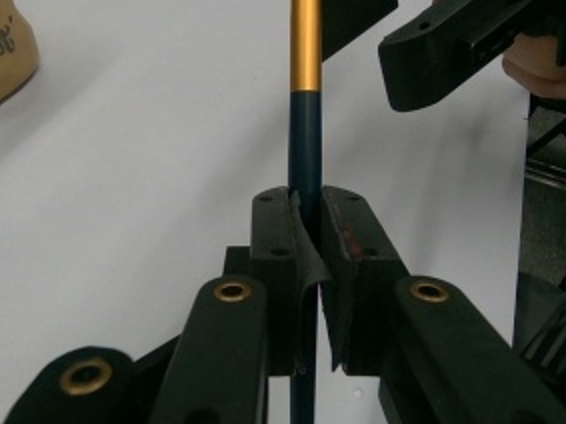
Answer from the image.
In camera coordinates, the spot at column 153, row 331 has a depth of 7 inches.
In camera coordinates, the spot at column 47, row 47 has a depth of 11 inches.
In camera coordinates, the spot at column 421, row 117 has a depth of 11 inches.
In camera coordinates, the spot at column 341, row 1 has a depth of 6 inches.
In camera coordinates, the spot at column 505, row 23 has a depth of 5 inches.
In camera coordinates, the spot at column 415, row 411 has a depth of 3 inches.
